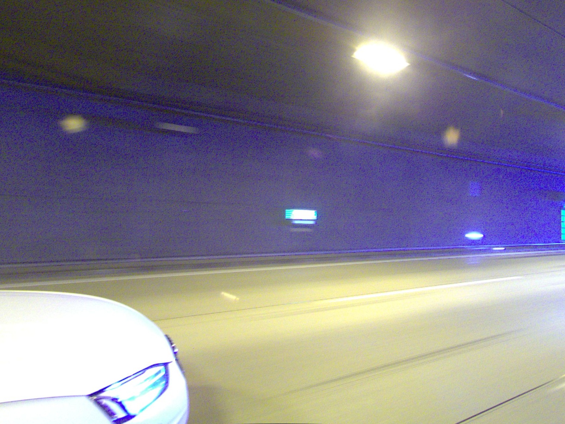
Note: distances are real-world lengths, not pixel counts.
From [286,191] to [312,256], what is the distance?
7.67ft

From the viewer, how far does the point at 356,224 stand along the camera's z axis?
13.5 m

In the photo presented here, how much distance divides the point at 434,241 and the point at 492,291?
361 inches

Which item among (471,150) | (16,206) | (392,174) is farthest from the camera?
(471,150)

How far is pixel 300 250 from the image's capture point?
12142mm

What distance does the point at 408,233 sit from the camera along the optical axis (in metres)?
15.0

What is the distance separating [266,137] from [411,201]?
23.9 feet

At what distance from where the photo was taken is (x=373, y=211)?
14.0 metres

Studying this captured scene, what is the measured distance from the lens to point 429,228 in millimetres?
15640

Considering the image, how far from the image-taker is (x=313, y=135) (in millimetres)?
12560

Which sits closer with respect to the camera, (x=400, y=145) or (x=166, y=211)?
(x=166, y=211)

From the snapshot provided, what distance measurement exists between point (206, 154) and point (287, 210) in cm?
331

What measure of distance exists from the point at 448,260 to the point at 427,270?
8.90 feet

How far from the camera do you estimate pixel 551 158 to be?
64.2ft

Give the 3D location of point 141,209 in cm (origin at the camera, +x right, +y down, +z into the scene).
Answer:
(-388, -6, 954)

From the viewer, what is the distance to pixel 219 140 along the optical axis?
10.8m

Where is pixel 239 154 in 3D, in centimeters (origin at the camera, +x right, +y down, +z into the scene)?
(-136, -175, 1110)

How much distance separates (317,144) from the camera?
12634mm

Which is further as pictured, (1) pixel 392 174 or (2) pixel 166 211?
(1) pixel 392 174

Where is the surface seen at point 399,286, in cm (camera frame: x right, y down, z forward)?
(246, 150, 732)

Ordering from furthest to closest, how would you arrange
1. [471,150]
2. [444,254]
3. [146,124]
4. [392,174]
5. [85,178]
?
[471,150] → [392,174] → [444,254] → [146,124] → [85,178]

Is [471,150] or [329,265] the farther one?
[471,150]

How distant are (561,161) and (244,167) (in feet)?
64.5
